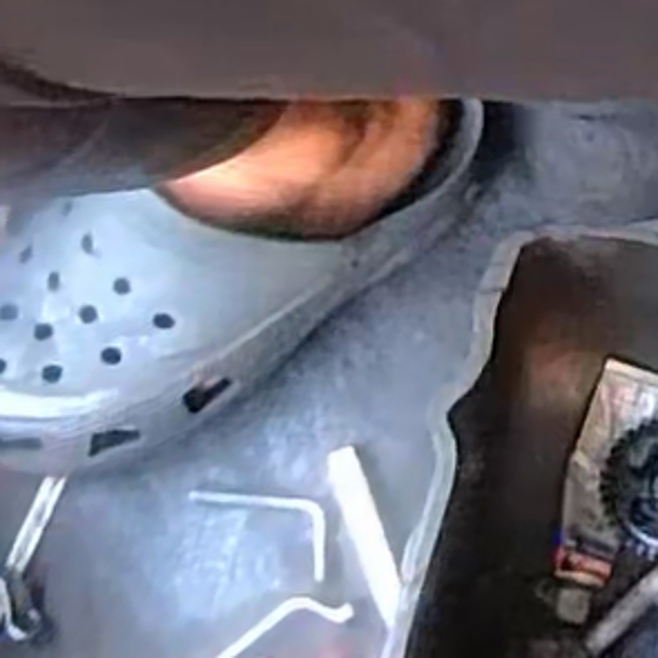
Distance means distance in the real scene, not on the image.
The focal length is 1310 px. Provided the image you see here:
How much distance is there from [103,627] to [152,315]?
0.480 feet

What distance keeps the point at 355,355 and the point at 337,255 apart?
1.86 inches

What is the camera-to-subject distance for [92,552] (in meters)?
0.614

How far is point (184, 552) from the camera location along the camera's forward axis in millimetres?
608

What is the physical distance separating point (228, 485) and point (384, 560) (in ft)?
0.265

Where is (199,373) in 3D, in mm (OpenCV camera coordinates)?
(-55, 19, 581)

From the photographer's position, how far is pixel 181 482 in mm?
612

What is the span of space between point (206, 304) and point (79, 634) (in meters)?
0.162

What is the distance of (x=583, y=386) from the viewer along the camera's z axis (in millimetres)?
558

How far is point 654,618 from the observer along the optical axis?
1.772 feet

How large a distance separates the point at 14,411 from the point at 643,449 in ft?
0.882

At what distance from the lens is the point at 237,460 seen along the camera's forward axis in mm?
610

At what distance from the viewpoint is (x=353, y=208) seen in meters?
0.583

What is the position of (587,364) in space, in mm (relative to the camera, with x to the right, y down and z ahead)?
(112, 16, 559)

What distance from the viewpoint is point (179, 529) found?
0.610 m

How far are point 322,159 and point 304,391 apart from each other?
0.375 ft

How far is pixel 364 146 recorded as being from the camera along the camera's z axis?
1.873 ft

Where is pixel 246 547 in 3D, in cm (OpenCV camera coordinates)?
(-3.6, 9.9, 60.3)
